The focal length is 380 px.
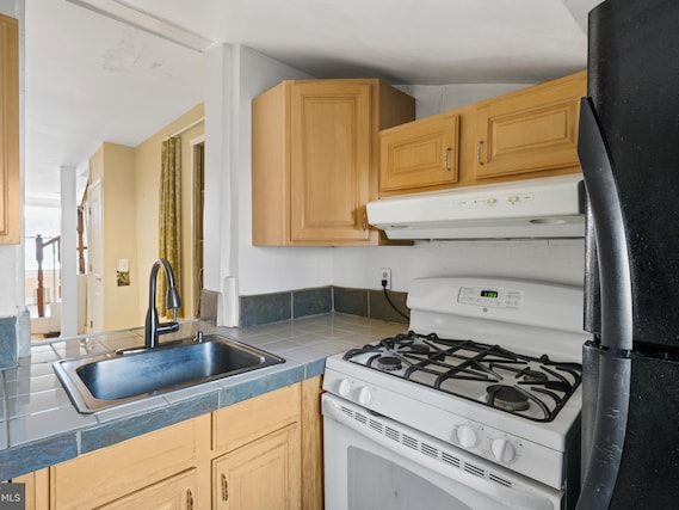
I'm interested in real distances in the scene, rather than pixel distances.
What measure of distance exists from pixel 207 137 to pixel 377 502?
179 cm

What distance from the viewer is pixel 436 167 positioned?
5.10 feet

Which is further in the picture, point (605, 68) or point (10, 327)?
point (10, 327)

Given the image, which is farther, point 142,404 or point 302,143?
point 302,143

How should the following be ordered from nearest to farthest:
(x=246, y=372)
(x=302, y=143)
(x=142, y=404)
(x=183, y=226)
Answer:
1. (x=142, y=404)
2. (x=246, y=372)
3. (x=302, y=143)
4. (x=183, y=226)

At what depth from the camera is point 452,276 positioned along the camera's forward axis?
179 centimetres

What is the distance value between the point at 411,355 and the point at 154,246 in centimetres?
305

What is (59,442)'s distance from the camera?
827 mm

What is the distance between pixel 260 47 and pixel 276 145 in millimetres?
479

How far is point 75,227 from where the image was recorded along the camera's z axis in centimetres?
437

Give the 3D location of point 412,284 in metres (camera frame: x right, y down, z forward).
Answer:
(0.35, 0.14, 1.83)

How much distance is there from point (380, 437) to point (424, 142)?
3.72ft

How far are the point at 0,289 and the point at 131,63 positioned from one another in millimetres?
1429

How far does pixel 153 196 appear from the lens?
146 inches

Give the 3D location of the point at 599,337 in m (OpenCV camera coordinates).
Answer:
(0.42, 0.13, 0.63)

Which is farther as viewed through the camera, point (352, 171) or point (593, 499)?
point (352, 171)

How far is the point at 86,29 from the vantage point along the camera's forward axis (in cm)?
170

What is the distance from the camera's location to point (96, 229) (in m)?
4.43

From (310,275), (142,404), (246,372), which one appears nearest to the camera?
(142,404)

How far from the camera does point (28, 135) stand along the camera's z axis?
330 centimetres

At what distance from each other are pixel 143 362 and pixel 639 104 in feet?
5.38

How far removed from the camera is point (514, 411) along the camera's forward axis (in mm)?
1009

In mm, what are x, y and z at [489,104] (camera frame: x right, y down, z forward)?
(550, -553, 1415)
